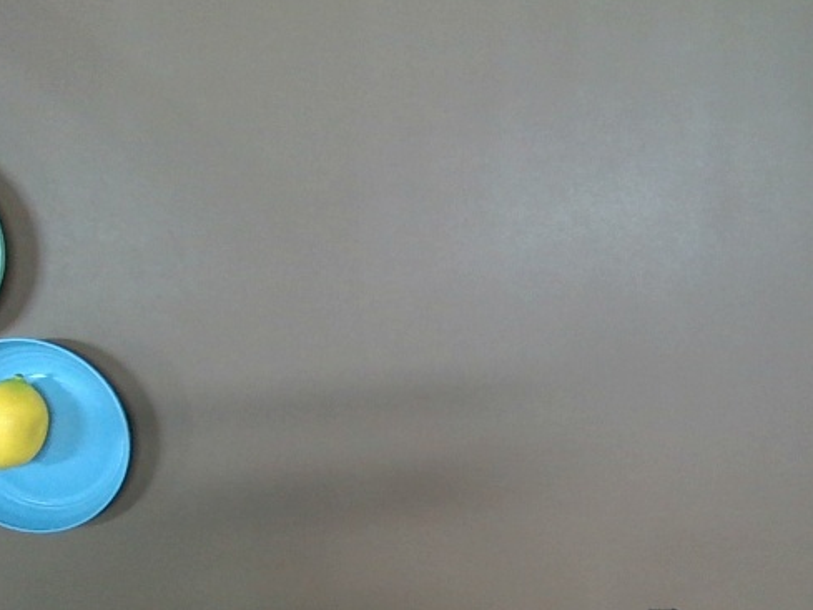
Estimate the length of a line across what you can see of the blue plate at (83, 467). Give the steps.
Physical size ≈ 19.4 cm
Edge pixels: (49, 343), (49, 529)
Size in the image = 529 - 343 = 186 px
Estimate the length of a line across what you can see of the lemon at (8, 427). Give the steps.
Physical size ≈ 8.5 cm
Edge pixels: (8, 379), (8, 467)
Size in the image = 467 - 379 = 88 px
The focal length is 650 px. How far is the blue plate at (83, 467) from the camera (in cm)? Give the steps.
Distance from the camera = focal length * physical size / size in the image = 650 * 19.4 / 186 = 67.8 cm
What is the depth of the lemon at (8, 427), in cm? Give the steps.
Distance from the camera = focal length * physical size / size in the image = 650 * 8.5 / 88 = 62.8 cm
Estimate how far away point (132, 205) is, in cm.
61.9
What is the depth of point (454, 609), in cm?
68.8
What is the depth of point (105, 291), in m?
0.634
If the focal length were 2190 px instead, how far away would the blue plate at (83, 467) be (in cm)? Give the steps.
Distance from the camera = focal length * physical size / size in the image = 2190 * 19.4 / 186 = 228.4 cm
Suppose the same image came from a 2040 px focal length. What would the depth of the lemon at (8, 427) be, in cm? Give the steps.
Distance from the camera = focal length * physical size / size in the image = 2040 * 8.5 / 88 = 197.0 cm
